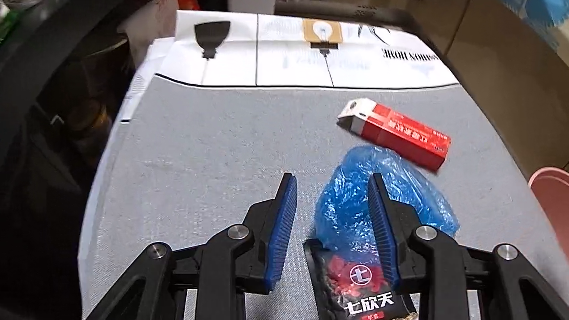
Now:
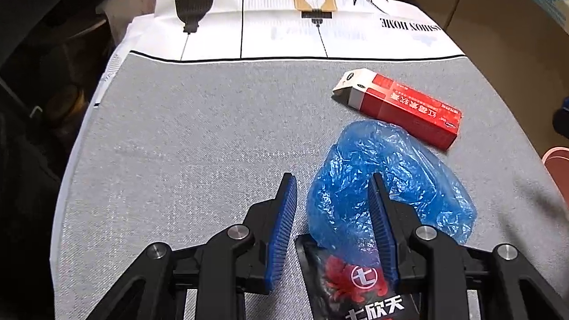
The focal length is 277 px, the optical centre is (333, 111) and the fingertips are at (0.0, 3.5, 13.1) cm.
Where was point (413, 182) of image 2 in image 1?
[403, 198]
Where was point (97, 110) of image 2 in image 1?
[127, 127]
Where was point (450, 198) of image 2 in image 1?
[435, 212]
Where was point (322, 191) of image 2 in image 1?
[328, 202]
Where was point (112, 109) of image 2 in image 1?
[141, 127]
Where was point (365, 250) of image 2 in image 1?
[362, 251]
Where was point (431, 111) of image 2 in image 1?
[423, 137]
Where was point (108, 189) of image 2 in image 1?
[140, 197]
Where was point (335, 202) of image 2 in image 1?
[338, 212]
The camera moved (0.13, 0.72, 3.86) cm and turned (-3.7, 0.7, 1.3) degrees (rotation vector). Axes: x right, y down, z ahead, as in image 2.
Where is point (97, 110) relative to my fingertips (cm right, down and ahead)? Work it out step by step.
Same point in image 1: (127, 127)
Lens distortion: too large to triangulate
Estimated depth ≈ 17.7 cm
Right of the camera ≈ -20.9 cm
Down from the camera ≈ 0.0 cm
Offset = (right, down, depth) - fingertips = (-20.9, 0.0, 17.7) - (0.0, 3.5, 13.1) = (-20.9, -3.5, 4.6) cm
Between the fingers? no
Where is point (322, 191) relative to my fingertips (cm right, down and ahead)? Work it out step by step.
Same point in image 1: (328, 202)
Lens distortion: small
With the camera's turn undone = (328, 202) rotated by (3.7, -0.7, -1.3) degrees = (327, 183)
Disparity in y = 183 - 191 = -8 px, too small to triangulate
Estimated depth ≈ 14.3 cm
Right of the camera ≈ -0.6 cm
Down from the camera ≈ 4.3 cm
Offset = (right, down, depth) - fingertips = (-0.6, 4.3, 14.3) - (0.0, 3.5, 13.1) = (-0.6, 0.8, 1.2) cm
Between the fingers? maybe
